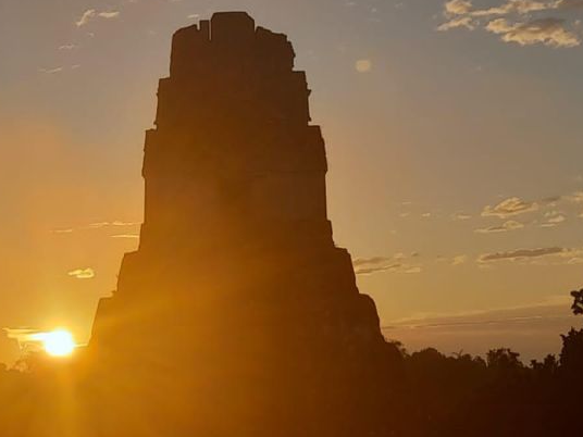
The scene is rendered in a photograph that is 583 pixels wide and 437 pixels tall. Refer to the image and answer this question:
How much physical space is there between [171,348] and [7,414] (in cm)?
516

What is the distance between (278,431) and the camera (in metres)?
22.7

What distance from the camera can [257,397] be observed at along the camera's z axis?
76.1 feet

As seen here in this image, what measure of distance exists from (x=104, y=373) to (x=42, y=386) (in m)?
2.24

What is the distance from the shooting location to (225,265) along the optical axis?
83.9 ft

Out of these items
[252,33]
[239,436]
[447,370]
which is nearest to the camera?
[239,436]

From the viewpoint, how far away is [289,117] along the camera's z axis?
26.9 meters

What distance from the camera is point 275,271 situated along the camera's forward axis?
25.1 meters

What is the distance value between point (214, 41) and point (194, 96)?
1.60 m

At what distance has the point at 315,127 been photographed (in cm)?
2698

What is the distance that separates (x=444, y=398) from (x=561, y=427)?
6282 millimetres

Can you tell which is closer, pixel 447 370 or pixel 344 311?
pixel 344 311

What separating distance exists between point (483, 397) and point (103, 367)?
9.70 meters

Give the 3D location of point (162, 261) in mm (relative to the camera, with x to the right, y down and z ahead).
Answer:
(-3414, 1138, 26145)

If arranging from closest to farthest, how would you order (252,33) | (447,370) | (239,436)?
(239,436)
(252,33)
(447,370)

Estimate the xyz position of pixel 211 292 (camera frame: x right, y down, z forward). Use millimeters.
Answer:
(-2043, 1902, 25275)

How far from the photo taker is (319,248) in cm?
2577

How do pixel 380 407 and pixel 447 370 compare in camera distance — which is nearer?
pixel 380 407

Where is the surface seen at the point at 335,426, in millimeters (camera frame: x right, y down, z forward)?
(1000, 4756, 22766)

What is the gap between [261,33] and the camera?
27113 millimetres

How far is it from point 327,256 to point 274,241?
4.92ft

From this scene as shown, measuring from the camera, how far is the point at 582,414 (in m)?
23.9
